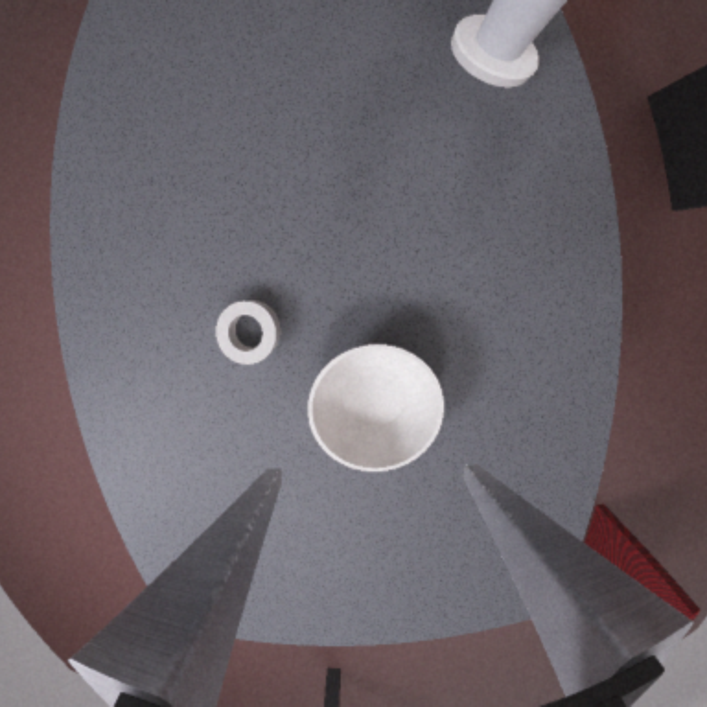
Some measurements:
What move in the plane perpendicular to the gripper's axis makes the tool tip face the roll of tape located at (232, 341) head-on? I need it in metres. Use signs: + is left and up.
[+0.114, +0.043]
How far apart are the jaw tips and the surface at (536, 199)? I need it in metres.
0.287
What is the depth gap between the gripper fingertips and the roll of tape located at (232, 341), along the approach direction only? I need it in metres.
0.151
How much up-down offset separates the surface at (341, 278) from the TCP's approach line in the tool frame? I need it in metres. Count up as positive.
+0.096
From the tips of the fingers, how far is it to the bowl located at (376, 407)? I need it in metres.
0.163
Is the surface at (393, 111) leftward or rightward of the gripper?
right
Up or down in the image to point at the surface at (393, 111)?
up
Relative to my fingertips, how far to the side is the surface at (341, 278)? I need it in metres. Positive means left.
+0.019
